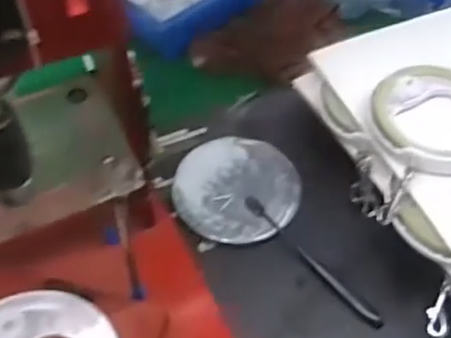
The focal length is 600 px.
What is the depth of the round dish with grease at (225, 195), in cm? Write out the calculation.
Edges: (171, 190), (302, 190)
Physical size ≈ 14.0 cm
Apparent size = 302 − 171 = 131 px
Depth = focal length × physical size / apparent size = 600 × 14.0 / 131 = 64.1 cm
